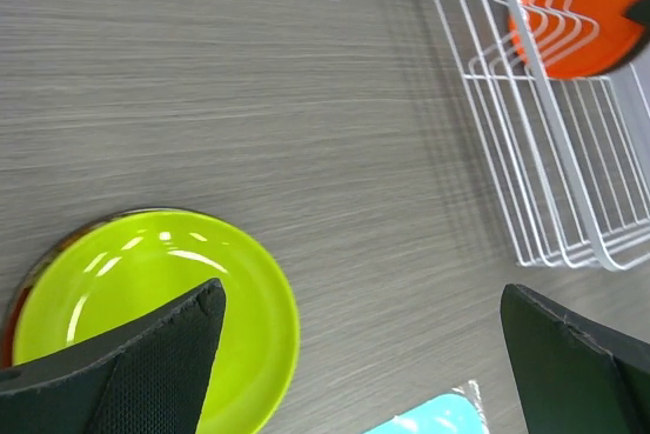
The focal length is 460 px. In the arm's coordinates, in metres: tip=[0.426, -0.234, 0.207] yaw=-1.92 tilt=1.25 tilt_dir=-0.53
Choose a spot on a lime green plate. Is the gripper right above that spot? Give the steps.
Lime green plate: pixel (132, 261)
Going straight down, the gripper lands at: (233, 340)
Offset right in the picture ≈ -0.064 m
Offset up in the picture ≈ 0.043 m
Picture right, in the arm's axes = (cos(yaw), sin(yaw)) = (cos(-1.92), sin(-1.92)) = (-0.342, -0.940)
Picture up, in the arm's axes = (-sin(yaw), cos(yaw)) = (0.940, -0.342)
Move = offset right × picture right + offset up × picture up = -0.064 × (-0.342, -0.940) + 0.043 × (0.940, -0.342) = (0.062, 0.045) m
Target = tip + move = (0.426, -0.234) + (0.062, 0.045) = (0.488, -0.189) m
Length of the move = √(0.062² + 0.045²) = 0.077 m
Lined up (within 0.02 m)? 0.077 ≥ 0.02, so no
